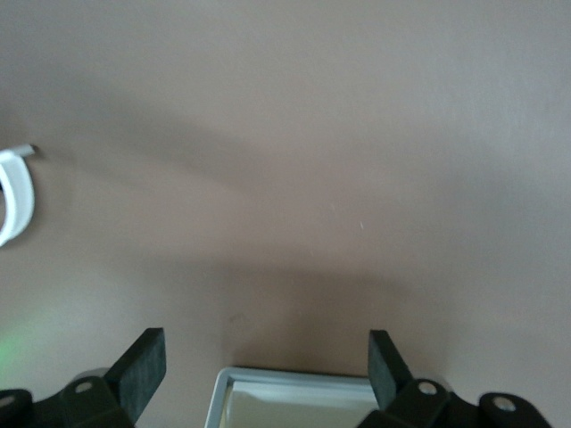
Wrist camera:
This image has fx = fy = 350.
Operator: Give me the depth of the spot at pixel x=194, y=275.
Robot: Around 38.0 cm.
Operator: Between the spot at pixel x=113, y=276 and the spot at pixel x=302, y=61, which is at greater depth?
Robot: The spot at pixel x=113, y=276.
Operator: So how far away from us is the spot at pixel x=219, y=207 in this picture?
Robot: Around 34.2 cm.
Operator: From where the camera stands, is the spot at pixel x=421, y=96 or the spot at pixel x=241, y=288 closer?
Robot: The spot at pixel x=421, y=96.
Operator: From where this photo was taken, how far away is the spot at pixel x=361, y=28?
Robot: Around 26.8 cm.
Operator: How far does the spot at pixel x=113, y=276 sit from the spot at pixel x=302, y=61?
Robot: Around 30.4 cm.
